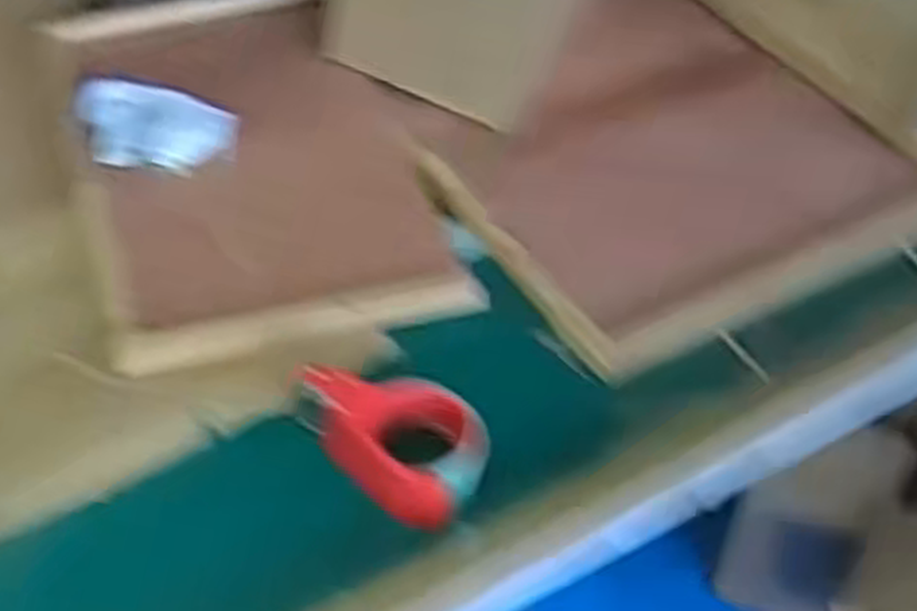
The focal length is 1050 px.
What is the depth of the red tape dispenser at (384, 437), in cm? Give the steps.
Edge pixels: (306, 367), (469, 498)
Physical size ≈ 15.4 cm
Size in pixels = √((469 − 306)² + (498 − 367)²) = 209 px
Distance from the camera = focal length × physical size / size in pixels = 1050 × 15.4 / 209 = 77.4 cm
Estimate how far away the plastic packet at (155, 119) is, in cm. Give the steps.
Edge pixels: (72, 109), (237, 137)
Physical size ≈ 15.9 cm
Size in pixels = √((237 − 72)² + (137 − 109)²) = 167 px
Distance from the camera = focal length × physical size / size in pixels = 1050 × 15.9 / 167 = 100.0 cm
